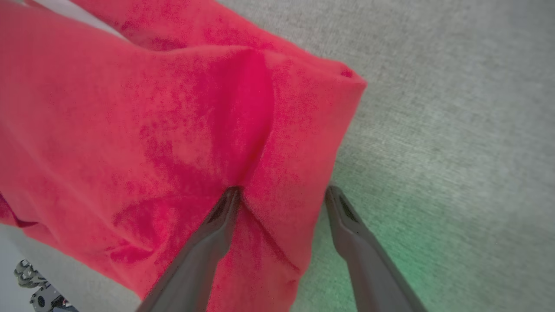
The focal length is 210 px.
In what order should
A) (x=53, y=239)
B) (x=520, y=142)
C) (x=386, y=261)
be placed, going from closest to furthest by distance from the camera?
(x=386, y=261) → (x=520, y=142) → (x=53, y=239)

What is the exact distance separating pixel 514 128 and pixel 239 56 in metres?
0.12

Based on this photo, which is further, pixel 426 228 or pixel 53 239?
pixel 53 239

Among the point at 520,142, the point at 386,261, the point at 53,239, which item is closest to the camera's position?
the point at 386,261

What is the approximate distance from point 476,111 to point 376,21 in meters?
0.06

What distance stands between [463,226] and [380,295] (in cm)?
6.1

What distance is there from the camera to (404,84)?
0.09m

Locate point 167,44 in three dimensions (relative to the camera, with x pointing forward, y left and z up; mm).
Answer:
(118, 61, 62)

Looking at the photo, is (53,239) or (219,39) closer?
(219,39)

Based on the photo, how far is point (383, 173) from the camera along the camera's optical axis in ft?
0.31

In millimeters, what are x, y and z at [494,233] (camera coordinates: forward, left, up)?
(86, -90, -32)

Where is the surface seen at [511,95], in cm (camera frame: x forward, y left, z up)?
(8.7, -9.9, 2.6)

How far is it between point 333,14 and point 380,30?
23 mm

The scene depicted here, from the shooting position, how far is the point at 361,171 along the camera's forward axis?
0.317ft

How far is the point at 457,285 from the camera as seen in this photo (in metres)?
0.09

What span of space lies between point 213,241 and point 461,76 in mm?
121

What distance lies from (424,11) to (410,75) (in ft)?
0.10

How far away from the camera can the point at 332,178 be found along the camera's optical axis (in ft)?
0.33

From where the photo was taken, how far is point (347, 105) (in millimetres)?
92

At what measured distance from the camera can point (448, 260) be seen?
0.09 m

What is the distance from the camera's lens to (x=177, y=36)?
116 mm

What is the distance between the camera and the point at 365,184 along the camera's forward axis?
96 millimetres

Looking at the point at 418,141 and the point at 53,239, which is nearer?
the point at 418,141
